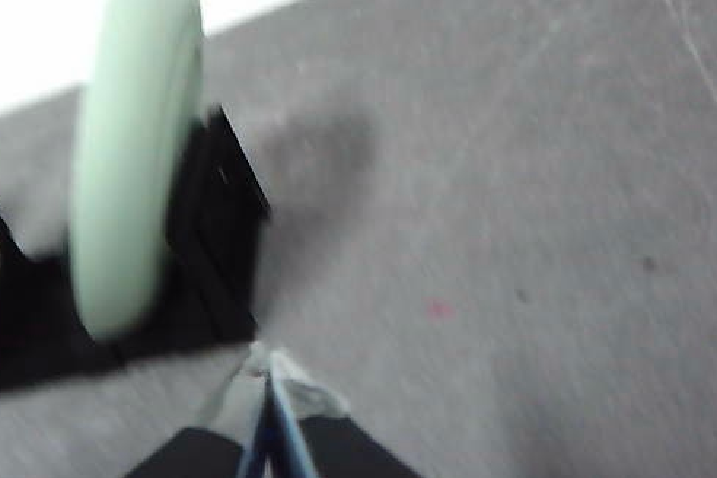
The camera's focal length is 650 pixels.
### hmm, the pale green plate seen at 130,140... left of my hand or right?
left

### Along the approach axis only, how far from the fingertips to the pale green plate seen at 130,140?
13.6 cm

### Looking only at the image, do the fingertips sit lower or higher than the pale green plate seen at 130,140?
lower

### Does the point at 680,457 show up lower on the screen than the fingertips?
yes

